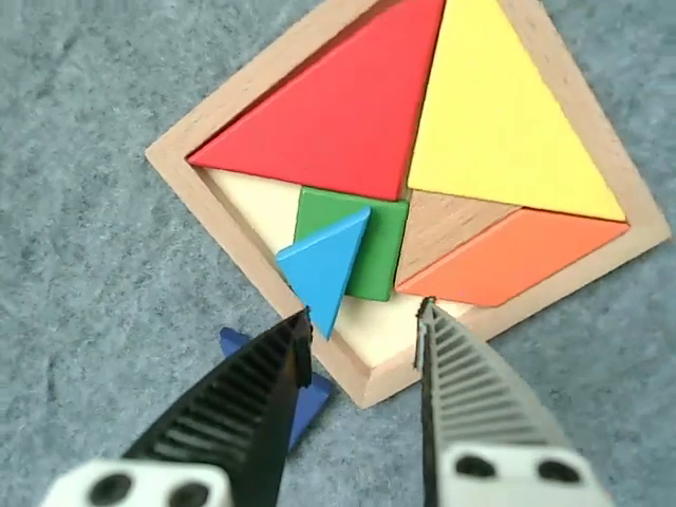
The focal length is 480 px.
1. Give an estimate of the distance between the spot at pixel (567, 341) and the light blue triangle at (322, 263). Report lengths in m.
0.094 meters
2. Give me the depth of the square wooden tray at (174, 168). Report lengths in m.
0.155 meters
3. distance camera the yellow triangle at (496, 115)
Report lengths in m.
0.141 meters
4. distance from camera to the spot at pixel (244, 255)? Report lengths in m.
0.163 meters
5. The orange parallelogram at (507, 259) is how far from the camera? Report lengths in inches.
6.1 inches
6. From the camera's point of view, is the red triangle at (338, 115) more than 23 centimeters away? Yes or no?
no
